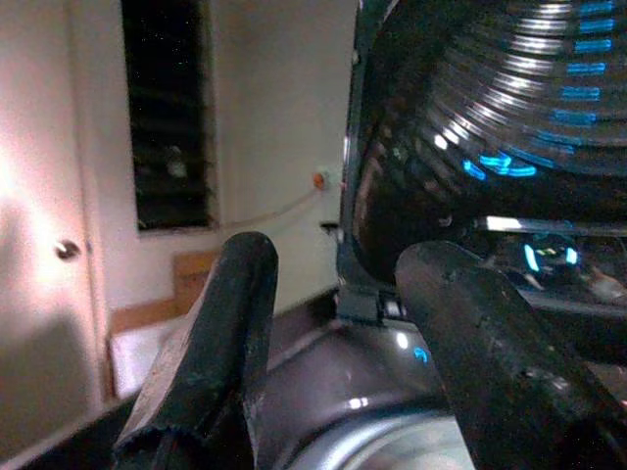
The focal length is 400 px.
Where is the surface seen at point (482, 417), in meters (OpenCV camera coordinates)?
(0.028, 0.032, 0.066)

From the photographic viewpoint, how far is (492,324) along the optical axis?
65 millimetres

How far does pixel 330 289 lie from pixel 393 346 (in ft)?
0.300

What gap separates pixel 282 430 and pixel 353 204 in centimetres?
21.6

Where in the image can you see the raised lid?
(490, 117)

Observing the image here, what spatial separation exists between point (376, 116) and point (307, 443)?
30.8 cm

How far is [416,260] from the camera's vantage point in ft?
0.302

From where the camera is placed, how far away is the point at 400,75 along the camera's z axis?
1.235 ft

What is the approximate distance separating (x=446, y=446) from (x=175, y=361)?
1.238 ft

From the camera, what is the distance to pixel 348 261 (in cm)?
41.1

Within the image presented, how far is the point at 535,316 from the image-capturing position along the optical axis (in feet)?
0.216

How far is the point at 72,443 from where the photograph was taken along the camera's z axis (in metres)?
0.207

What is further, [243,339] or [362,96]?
[362,96]

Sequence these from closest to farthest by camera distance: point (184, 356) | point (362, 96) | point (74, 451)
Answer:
point (184, 356), point (74, 451), point (362, 96)

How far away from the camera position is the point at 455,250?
0.089 m

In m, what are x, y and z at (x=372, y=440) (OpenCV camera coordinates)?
(0.055, 0.196, 0.366)

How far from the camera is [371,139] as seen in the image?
0.394m

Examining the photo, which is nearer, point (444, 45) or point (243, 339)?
point (243, 339)
